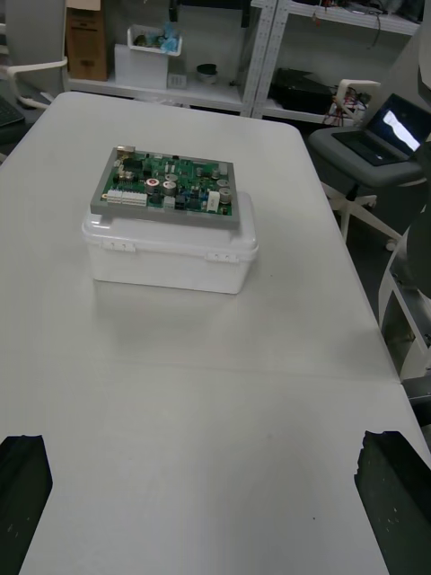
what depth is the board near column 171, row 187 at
0.475 meters.

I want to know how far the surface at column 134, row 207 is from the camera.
0.452 meters.

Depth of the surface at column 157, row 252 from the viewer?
0.491 meters.

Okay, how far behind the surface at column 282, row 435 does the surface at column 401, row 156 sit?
1.278 meters.

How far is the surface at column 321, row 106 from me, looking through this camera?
2.752 meters.

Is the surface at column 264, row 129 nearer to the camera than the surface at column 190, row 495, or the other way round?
The surface at column 190, row 495.

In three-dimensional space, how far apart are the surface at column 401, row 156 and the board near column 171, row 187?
1.651 meters.

